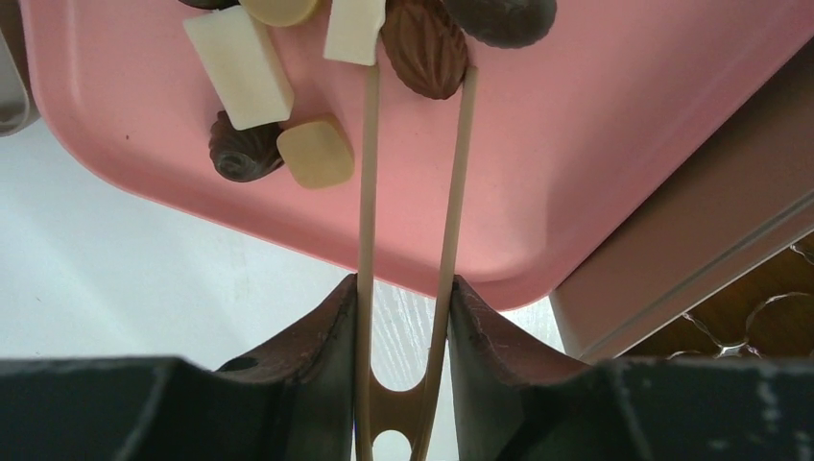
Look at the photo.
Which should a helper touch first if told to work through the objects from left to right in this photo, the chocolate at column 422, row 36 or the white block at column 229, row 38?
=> the white block
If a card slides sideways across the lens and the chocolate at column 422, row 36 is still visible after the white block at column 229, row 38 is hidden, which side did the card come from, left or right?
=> left
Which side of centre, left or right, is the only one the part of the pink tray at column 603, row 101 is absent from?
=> left
